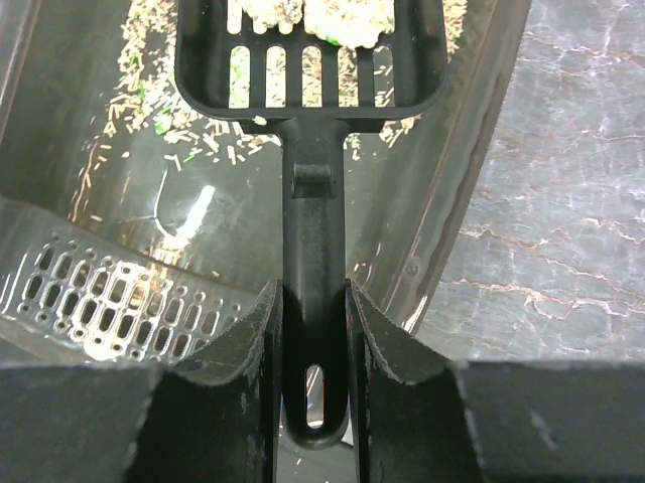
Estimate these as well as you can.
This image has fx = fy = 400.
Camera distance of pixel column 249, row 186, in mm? ~277 millimetres
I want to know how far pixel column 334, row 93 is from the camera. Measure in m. ~0.164 metres
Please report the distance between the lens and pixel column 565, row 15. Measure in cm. ~29.5 centimetres
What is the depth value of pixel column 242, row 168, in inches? ~10.9 inches
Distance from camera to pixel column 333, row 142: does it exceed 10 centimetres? yes
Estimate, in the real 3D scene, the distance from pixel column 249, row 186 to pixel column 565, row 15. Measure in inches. ~10.7 inches
